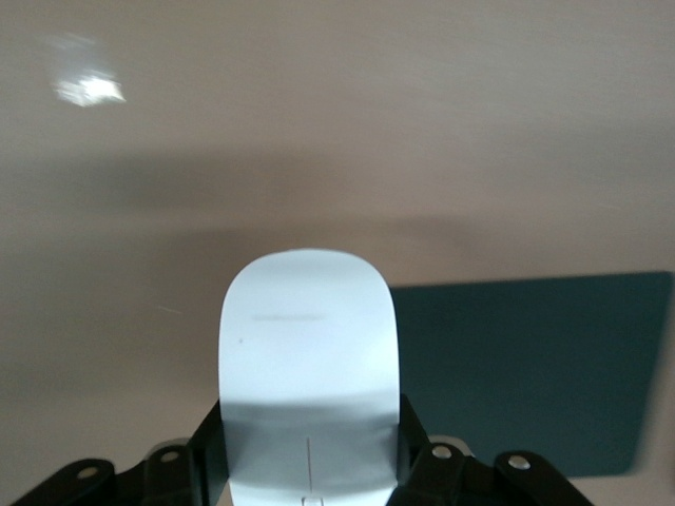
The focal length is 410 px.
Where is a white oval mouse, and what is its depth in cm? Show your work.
Position in the image: (308, 353)
Edge pixels: (219, 377), (398, 377)
Span in the image = 398 - 219 = 179 px
Real span ≈ 6.1 cm
Distance = focal length · real span / span in the image = 410 · 6.1 / 179 = 14.0 cm
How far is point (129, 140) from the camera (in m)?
0.219
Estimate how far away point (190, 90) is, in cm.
21.2
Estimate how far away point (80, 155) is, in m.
0.220
